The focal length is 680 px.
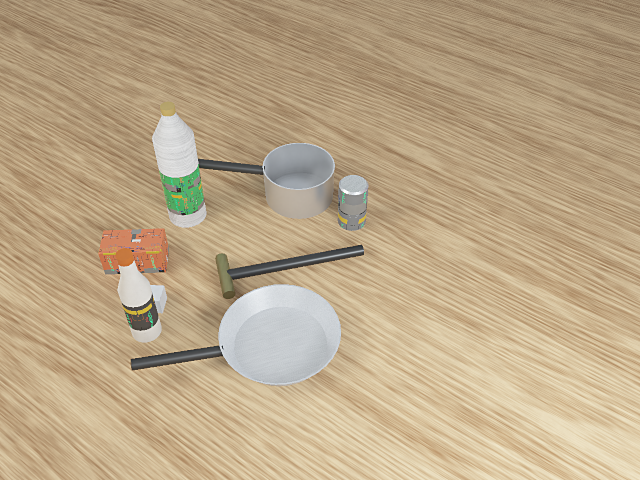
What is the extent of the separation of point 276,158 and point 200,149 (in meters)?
0.247

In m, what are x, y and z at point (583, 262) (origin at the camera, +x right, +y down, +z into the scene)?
(0.590, 0.050, 1.526)

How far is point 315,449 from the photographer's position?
1.216m

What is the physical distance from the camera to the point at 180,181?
4.894ft

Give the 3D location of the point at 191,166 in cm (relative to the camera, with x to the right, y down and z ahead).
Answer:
(-27.9, -16.0, 148.2)

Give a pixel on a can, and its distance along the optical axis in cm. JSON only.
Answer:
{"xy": [352, 202], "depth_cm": 151.8}

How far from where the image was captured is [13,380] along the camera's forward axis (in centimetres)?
131.0

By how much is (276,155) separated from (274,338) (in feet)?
1.620

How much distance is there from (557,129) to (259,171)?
84.3cm

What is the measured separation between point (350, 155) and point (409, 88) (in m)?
0.356

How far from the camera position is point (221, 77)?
6.639ft

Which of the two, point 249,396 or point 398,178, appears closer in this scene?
point 249,396

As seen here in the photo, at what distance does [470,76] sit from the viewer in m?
2.034

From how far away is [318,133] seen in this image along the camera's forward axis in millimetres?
1841

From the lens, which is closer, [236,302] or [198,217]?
[236,302]

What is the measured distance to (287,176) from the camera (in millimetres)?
1714

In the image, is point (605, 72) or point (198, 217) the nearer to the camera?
point (198, 217)

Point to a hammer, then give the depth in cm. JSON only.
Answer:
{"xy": [277, 266], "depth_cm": 148.4}

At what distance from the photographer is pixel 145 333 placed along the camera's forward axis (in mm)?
1351
